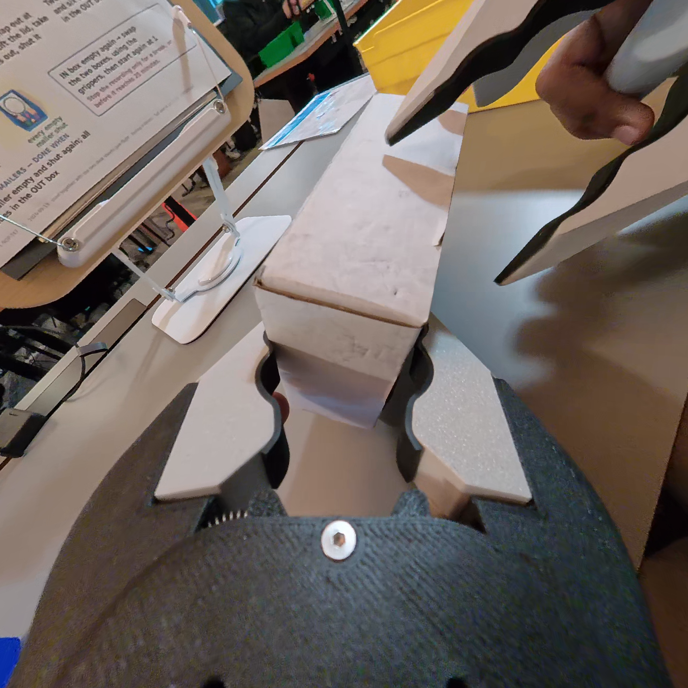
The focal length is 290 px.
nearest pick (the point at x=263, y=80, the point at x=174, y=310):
point at x=174, y=310
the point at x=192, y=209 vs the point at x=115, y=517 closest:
point at x=115, y=517
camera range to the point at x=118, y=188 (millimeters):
254
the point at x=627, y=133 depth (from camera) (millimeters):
127
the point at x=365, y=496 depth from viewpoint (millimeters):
160
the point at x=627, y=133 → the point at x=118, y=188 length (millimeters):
350
